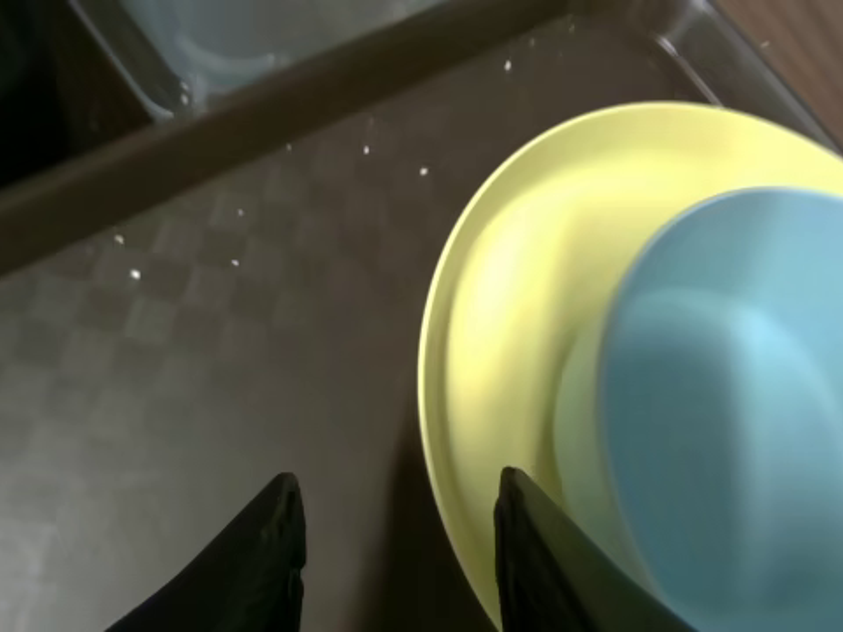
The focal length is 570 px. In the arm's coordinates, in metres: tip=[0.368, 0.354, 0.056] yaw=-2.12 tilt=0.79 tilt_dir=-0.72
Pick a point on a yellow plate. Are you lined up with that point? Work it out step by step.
Yellow plate: pixel (566, 211)
Spot straight below the gripper: (350, 522)
Gap right in the picture ≈ 0.062 m
Gap up in the picture ≈ 0.091 m
Picture right, in the arm's axes = (cos(yaw), sin(yaw)) = (cos(-2.12), sin(-2.12)) = (-0.522, -0.853)
Picture up, in the arm's axes = (-sin(yaw), cos(yaw)) = (0.853, -0.522)
Move = gap right × picture right + gap up × picture up = 0.062 × (-0.522, -0.853) + 0.091 × (0.853, -0.522) = (0.045, -0.100) m
Target = tip + move = (0.368, 0.354) + (0.045, -0.100) = (0.413, 0.254) m
Distance to move = √(0.045² + (-0.100)²) = 0.110 m
Lined up (within 0.02 m)? 0.110 ≥ 0.02, so no
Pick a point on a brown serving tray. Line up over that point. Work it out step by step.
Brown serving tray: pixel (74, 413)
Spot straight below the gripper: (350, 522)
Gap right in the picture ≈ -0.072 m
Gap up in the picture ≈ 0.025 m
Picture right, in the arm's axes = (cos(yaw), sin(yaw)) = (cos(-2.12), sin(-2.12)) = (-0.522, -0.853)
Picture up, in the arm's axes = (-sin(yaw), cos(yaw)) = (0.853, -0.522)
Move = gap right × picture right + gap up × picture up = -0.072 × (-0.522, -0.853) + 0.025 × (0.853, -0.522) = (0.059, 0.048) m
Target = tip + move = (0.368, 0.354) + (0.059, 0.048) = (0.427, 0.402) m
Distance to move = √(0.059² + 0.048²) = 0.076 m
Lined up to begin with (within 0.02 m)? 0.076 ≥ 0.02, so no
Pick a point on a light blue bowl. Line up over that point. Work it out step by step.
Light blue bowl: pixel (777, 392)
Spot straight below the gripper: (350, 522)
Gap right in the picture ≈ 0.122 m
Gap up in the picture ≈ 0.036 m
Picture right, in the arm's axes = (cos(yaw), sin(yaw)) = (cos(-2.12), sin(-2.12)) = (-0.522, -0.853)
Picture up, in the arm's axes = (-sin(yaw), cos(yaw)) = (0.853, -0.522)
Move = gap right × picture right + gap up × picture up = 0.122 × (-0.522, -0.853) + 0.036 × (0.853, -0.522) = (-0.033, -0.123) m
Target = tip + move = (0.368, 0.354) + (-0.033, -0.123) = (0.335, 0.231) m
Distance to move = √((-0.033)² + (-0.123)²) = 0.127 m
Lined up to begin with (within 0.02 m)? 0.127 ≥ 0.02, so no
